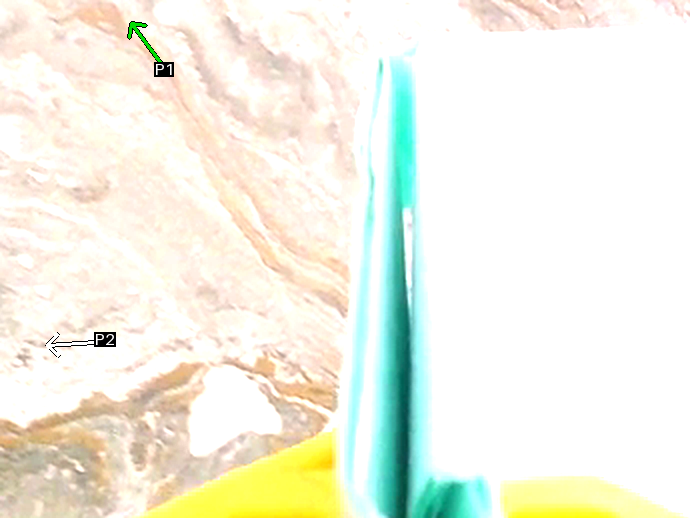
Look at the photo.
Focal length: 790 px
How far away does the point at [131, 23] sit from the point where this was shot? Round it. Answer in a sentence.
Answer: It's 17 cm away.
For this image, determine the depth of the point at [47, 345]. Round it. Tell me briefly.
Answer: Close to 16 cm.
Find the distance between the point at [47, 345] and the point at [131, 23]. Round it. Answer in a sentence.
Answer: That's roughly 7 cm.
